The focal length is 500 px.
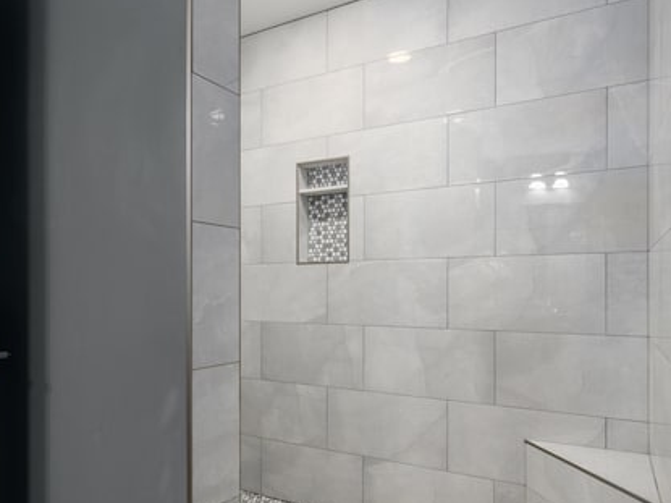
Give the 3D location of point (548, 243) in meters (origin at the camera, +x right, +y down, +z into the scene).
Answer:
(0.94, -0.03, 2.13)

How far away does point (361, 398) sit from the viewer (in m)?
2.60

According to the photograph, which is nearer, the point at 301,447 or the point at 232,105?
the point at 232,105

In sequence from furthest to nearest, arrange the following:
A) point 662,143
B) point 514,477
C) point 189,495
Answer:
point 514,477, point 662,143, point 189,495

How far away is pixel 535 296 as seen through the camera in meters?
2.15

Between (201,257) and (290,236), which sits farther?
(290,236)

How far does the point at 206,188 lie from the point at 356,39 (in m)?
1.86

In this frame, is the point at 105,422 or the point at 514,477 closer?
the point at 105,422

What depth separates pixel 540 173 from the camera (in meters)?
2.16

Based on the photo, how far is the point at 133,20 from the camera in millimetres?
1336

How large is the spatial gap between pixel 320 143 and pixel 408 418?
155cm

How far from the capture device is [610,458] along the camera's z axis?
188cm

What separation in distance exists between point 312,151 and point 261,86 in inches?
22.9

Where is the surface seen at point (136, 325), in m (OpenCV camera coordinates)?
(-0.49, 0.19, 1.27)

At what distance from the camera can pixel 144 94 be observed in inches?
51.1

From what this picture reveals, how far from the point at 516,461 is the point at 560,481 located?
0.81ft

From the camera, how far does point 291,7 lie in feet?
9.40

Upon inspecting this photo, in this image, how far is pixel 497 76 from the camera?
90.8 inches

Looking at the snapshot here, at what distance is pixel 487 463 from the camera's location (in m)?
2.20

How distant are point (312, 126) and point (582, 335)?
5.86 ft

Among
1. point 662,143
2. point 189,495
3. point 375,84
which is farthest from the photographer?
point 375,84

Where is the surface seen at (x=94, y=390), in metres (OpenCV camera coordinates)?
(-0.63, 0.37, 1.34)

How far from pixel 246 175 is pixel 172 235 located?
196 cm
